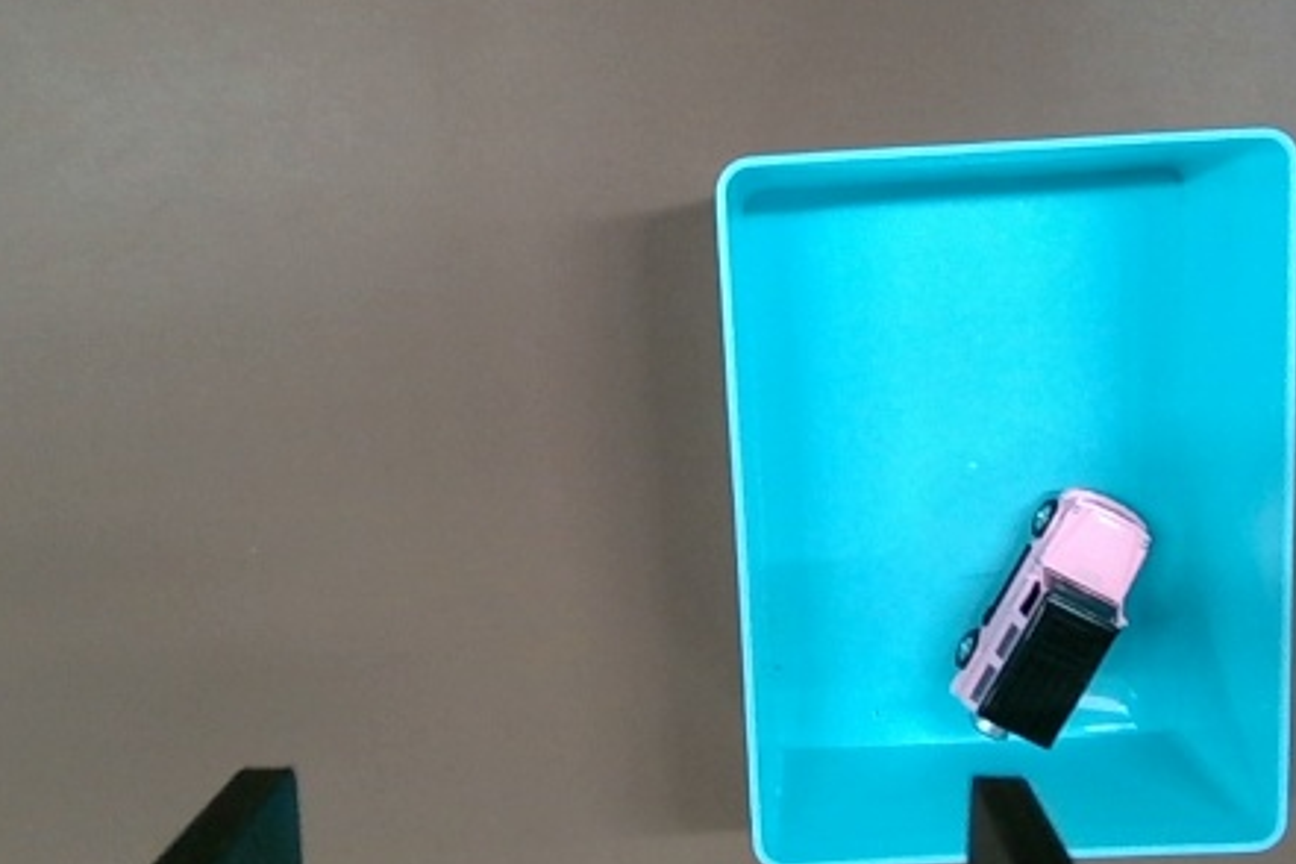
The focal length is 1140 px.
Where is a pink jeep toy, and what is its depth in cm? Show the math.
Location: (1030, 659)
Endpoints: (984, 732), (1117, 503)
Apparent size = sqrt((1117 - 984)^2 + (732 - 503)^2) = 265 px
True size ≈ 12.9 cm
Distance = focal length * true size / apparent size = 1140 * 12.9 / 265 = 55.5 cm
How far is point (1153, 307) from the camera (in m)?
0.568
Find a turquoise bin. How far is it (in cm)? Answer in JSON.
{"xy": [971, 330], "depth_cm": 57.3}
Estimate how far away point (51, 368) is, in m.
0.585
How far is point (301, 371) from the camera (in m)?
0.582
